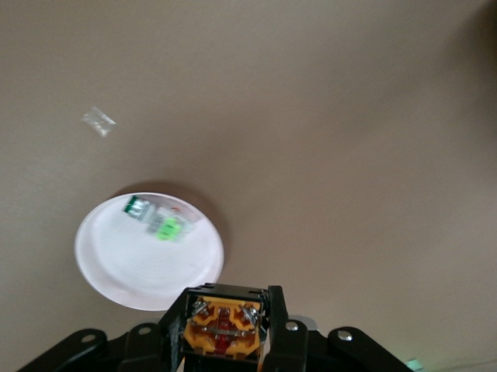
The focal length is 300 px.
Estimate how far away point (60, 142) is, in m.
0.34
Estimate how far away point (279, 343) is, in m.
0.10
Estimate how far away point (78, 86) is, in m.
0.32
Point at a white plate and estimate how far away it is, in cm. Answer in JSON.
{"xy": [140, 271], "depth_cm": 42.0}
